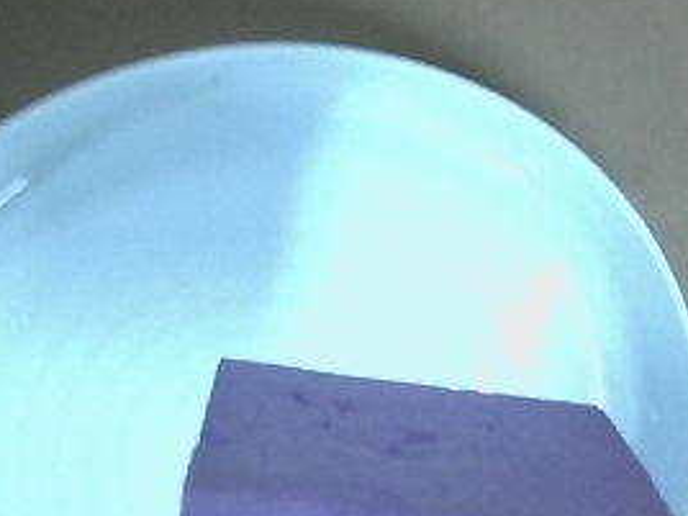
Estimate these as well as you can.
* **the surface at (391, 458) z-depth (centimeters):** 14.2
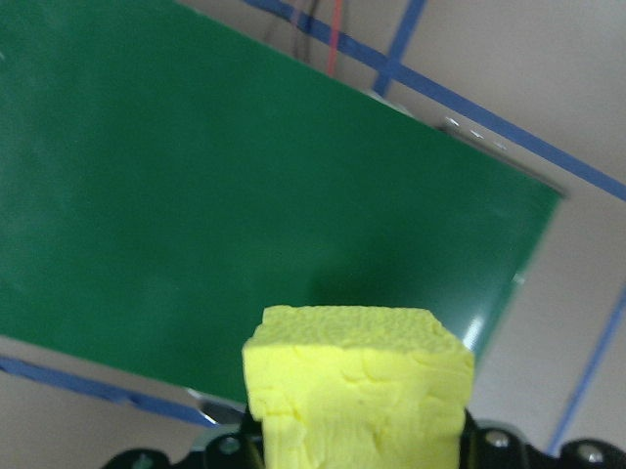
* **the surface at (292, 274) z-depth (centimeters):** 19.4
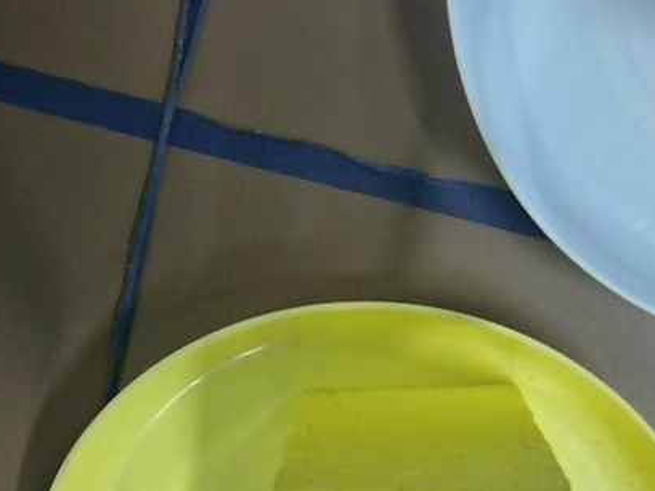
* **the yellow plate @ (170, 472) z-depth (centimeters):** 20.7
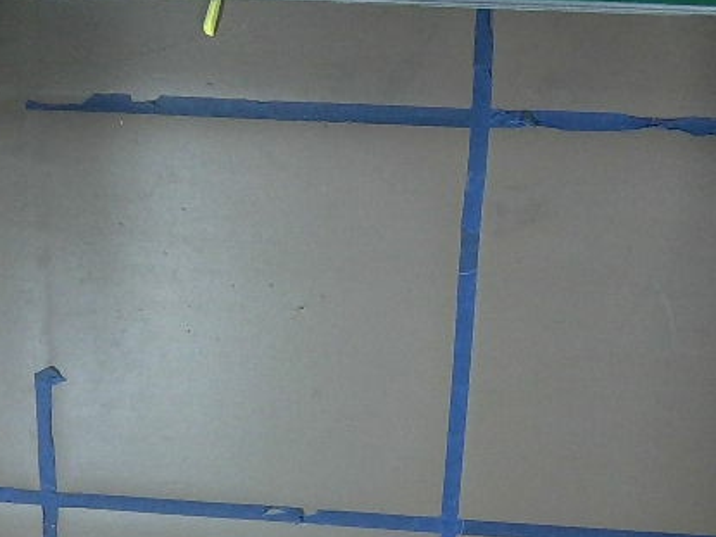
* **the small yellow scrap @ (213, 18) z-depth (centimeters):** 42.8
